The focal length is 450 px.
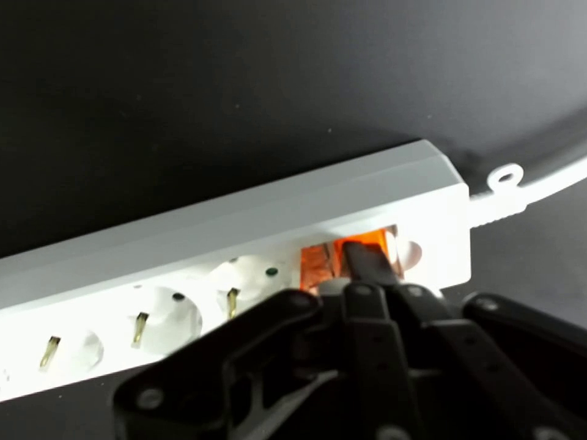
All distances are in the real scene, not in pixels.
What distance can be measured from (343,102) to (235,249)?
72mm

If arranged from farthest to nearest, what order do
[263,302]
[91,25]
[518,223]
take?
1. [518,223]
2. [91,25]
3. [263,302]

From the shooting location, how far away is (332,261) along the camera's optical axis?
0.561 feet

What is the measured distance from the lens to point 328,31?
16.2 centimetres

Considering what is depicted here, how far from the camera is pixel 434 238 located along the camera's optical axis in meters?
0.175

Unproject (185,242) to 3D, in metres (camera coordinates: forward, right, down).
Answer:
(0.178, -0.043, 0.009)

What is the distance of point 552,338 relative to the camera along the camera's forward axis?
0.107 meters

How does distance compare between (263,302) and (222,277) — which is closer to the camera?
(263,302)

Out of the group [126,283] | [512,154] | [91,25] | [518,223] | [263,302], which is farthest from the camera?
[518,223]

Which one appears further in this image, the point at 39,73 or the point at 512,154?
the point at 512,154

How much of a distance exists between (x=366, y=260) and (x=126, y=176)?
0.344 ft

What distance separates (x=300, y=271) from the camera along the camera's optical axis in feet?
0.571

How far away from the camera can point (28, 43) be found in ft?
0.500

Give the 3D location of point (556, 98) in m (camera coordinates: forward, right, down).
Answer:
(0.186, 0.107, -0.050)

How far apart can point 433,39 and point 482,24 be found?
0.060ft

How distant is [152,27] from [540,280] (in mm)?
227

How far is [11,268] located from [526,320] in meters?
0.199

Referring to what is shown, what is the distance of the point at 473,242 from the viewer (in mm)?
226

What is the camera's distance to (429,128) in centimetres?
18.8

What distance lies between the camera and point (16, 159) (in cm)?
17.5

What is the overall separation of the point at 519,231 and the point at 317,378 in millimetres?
150

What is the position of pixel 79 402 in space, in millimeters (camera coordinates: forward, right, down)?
(264, -128, 109)

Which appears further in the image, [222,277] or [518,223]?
[518,223]
